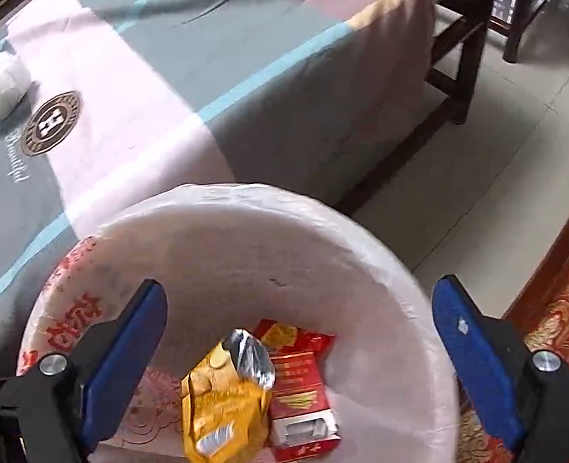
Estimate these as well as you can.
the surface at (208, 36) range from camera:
34 centimeters
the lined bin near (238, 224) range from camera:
26 centimeters
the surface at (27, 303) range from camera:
26 centimeters
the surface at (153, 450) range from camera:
30 centimeters
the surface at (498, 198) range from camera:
69 centimeters
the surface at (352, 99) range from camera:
36 centimeters
